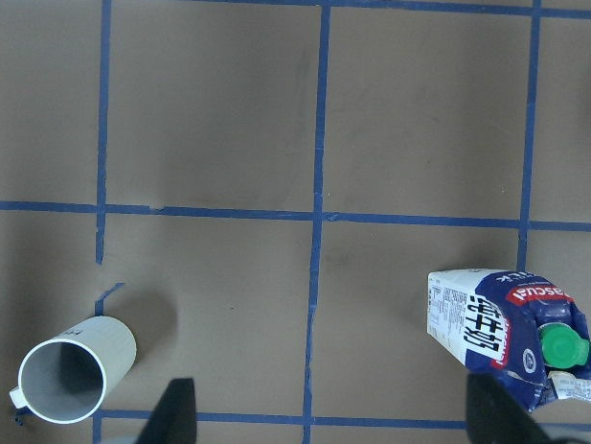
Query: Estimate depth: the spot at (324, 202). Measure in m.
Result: 0.503
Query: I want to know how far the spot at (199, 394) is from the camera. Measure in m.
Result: 0.514
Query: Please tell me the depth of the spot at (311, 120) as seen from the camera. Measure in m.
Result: 0.497
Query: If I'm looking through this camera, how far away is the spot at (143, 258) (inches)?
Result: 19.9
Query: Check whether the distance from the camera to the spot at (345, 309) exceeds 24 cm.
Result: Yes
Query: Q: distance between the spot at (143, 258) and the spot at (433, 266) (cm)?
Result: 33.2
